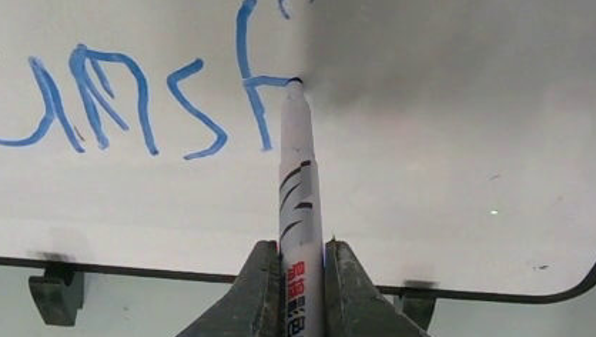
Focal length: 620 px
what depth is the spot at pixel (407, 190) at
About 8.4 inches.
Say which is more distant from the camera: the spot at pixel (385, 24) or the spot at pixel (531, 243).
It would be the spot at pixel (531, 243).
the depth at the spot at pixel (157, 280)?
It's roughly 11.1 inches from the lens.
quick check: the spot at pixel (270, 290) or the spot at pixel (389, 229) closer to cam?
The spot at pixel (270, 290) is nearer the lens.
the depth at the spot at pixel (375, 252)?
Roughly 9.5 inches from the viewpoint.
